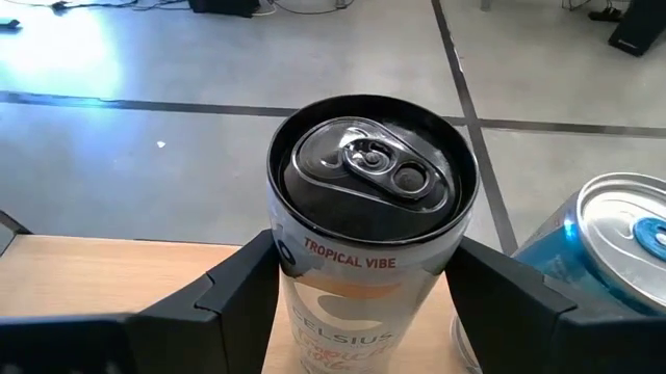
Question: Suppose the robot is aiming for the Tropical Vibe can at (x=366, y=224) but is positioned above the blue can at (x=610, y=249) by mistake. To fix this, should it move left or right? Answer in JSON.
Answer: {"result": "left"}

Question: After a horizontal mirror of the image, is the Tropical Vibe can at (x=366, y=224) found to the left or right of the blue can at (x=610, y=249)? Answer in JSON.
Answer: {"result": "right"}

